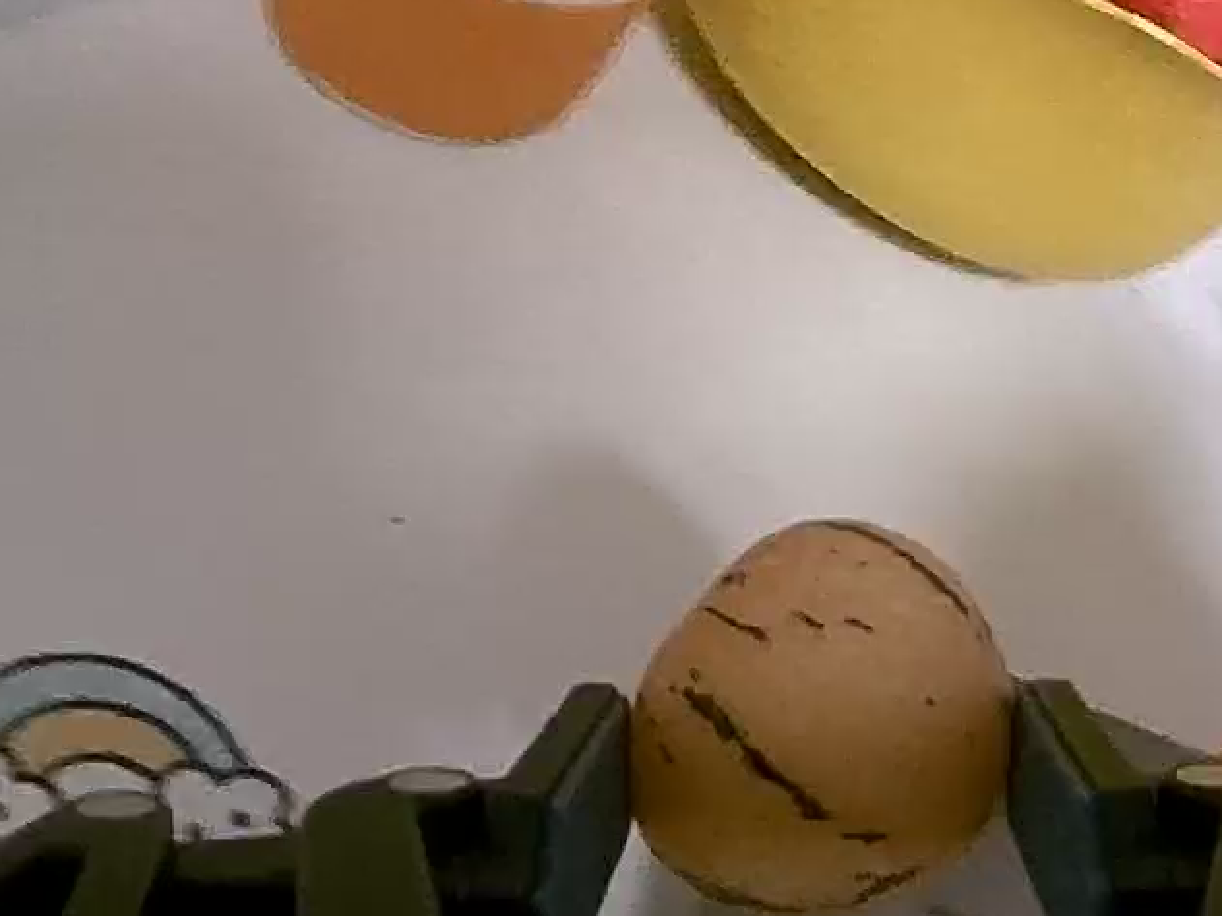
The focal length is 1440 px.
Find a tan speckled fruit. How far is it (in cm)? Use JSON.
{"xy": [822, 719], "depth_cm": 14.8}
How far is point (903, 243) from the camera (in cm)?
36.5
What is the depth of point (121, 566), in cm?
19.1
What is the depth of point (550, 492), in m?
0.25
